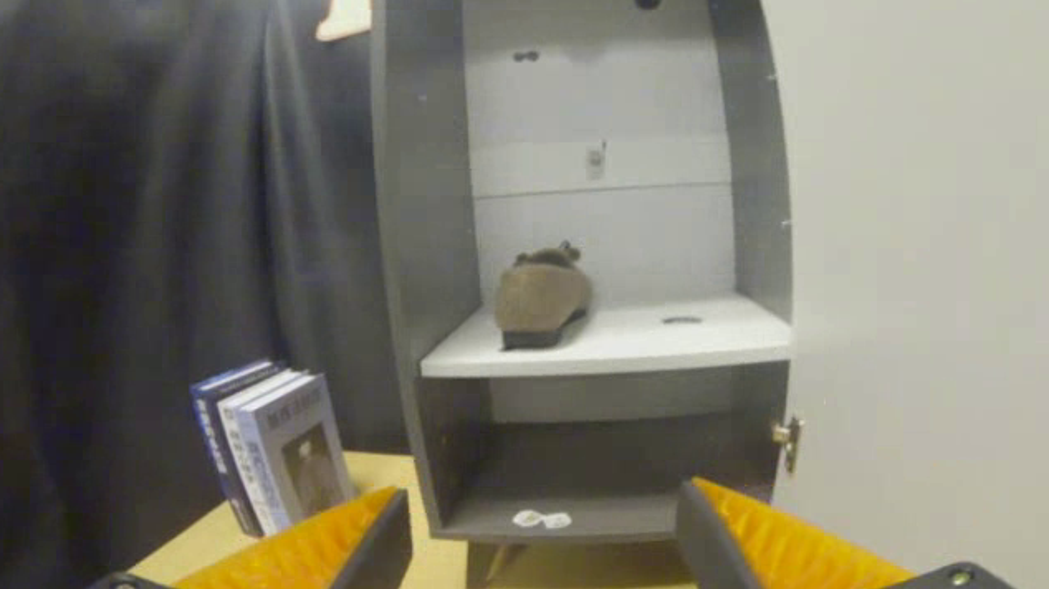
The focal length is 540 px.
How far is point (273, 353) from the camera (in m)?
0.901
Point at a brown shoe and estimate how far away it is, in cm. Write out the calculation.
Position in the image: (543, 288)
Endpoints: (495, 311), (589, 285)
Size in pixels = sqrt((589 - 495)^2 + (311 - 285)^2) = 98 px
Real size: about 9.4 cm
Depth = focal length * real size / size in pixels = 540 * 9.4 / 98 = 51.8 cm
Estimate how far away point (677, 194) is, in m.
0.727
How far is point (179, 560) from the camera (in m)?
0.512
